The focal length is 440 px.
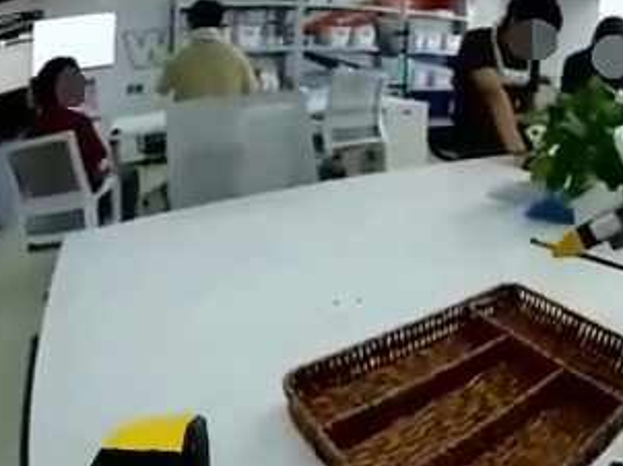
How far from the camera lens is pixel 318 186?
1222 millimetres

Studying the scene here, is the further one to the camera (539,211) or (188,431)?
(539,211)

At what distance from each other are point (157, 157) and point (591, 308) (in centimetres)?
363.1

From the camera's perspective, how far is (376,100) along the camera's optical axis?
3008mm

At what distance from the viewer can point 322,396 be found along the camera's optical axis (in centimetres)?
46.8

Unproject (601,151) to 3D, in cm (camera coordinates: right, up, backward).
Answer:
(55.8, 16.2, -70.5)

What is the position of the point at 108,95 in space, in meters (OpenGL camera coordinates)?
(-2.299, 1.372, -4.205)

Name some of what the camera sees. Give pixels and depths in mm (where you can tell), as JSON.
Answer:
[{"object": "wicker tray", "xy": [473, 419]}, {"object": "bench", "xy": [184, 300], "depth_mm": 689}]

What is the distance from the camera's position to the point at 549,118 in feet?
2.676

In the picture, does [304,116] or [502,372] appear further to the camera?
[304,116]

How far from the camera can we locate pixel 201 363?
0.541 meters

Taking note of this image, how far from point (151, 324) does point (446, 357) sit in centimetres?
43.0

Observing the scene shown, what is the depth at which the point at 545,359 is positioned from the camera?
0.422 meters

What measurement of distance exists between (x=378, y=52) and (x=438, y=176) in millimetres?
3921

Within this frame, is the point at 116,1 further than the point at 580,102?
Yes

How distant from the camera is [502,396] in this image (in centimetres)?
42.6

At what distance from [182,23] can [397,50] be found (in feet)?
8.062

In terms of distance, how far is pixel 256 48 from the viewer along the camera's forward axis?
174.11 inches
